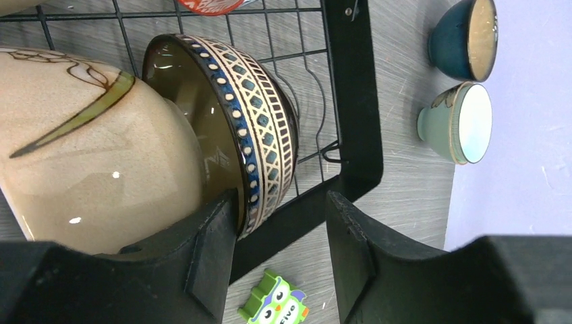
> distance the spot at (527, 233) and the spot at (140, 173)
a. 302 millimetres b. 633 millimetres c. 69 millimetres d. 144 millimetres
b. 633 millimetres
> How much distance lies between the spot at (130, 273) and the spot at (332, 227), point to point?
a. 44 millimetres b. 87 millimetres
b. 87 millimetres
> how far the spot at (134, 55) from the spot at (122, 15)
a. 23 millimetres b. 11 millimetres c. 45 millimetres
a. 23 millimetres
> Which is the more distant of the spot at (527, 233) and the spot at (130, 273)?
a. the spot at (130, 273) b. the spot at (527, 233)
b. the spot at (527, 233)
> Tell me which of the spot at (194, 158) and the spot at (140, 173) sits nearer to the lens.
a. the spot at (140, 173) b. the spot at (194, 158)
a. the spot at (140, 173)
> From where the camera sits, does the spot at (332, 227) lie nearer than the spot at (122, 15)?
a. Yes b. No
a. Yes
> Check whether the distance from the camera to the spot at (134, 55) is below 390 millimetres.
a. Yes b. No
a. Yes
